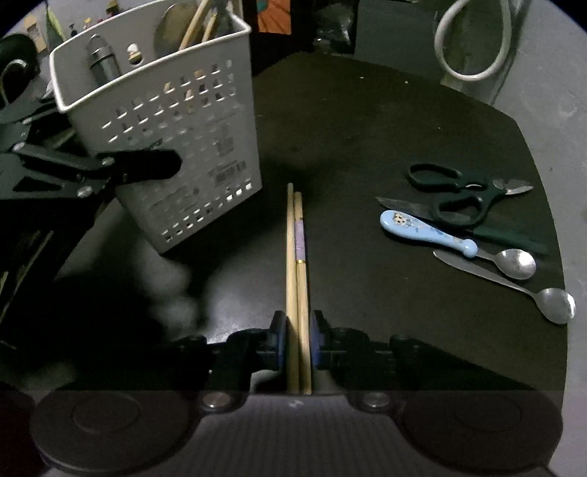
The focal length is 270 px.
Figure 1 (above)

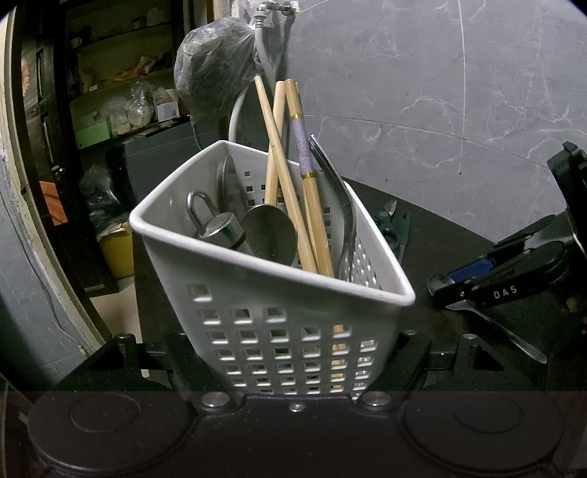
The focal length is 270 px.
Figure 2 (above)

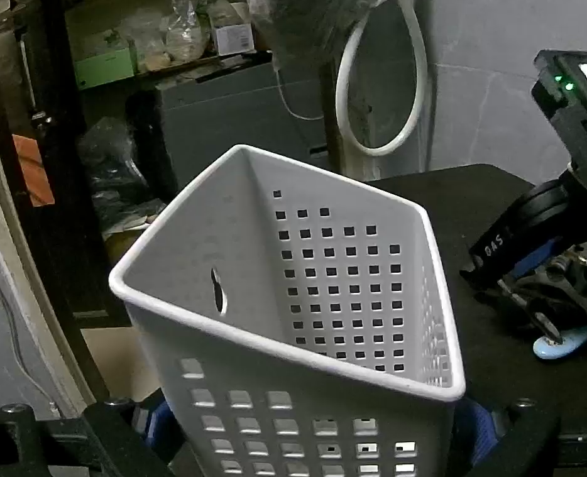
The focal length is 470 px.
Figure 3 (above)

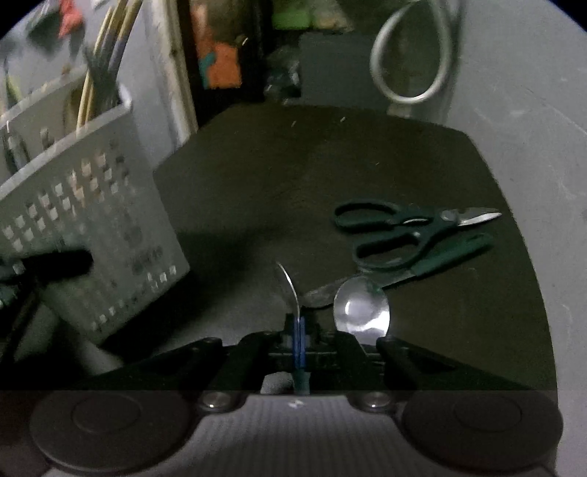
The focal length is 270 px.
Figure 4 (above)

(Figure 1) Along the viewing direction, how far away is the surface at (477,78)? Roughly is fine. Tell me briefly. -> Estimated at 0.46 meters.
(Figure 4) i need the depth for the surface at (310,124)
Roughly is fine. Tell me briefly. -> Its depth is about 0.40 meters.
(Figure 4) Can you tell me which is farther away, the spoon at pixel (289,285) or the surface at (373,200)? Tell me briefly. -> The surface at (373,200) sits farther back.
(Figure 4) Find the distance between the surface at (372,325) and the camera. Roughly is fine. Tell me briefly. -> About 0.17 meters.
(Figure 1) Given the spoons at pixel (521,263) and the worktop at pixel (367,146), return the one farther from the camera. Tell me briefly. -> That would be the worktop.
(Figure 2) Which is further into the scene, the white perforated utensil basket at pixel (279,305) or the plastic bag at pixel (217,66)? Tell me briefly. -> Looks like the plastic bag.
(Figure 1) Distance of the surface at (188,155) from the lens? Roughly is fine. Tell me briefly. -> About 0.16 meters.
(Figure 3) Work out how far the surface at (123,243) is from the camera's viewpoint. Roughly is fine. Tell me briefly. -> Estimated at 1.69 meters.
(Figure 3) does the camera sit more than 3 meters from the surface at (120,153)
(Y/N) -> N
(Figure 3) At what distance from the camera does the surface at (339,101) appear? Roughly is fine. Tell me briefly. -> Looks like 0.72 meters.
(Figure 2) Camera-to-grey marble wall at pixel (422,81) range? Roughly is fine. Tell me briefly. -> That's 0.36 meters.
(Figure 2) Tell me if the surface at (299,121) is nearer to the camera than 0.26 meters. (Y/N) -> Y
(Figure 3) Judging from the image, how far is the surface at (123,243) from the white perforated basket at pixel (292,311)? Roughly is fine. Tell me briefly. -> 1.61 meters
